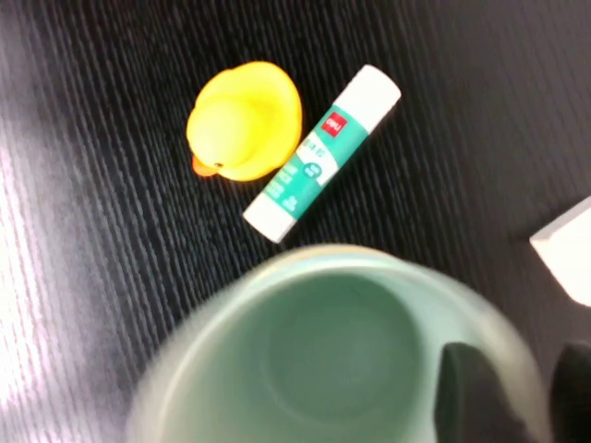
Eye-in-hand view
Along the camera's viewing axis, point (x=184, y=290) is 0.291 m out.
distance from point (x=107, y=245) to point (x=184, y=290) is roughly 0.046 m
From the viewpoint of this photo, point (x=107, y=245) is 0.292 m away.
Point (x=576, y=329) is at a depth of 0.273 m.
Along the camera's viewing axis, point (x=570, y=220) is 0.265 m out.
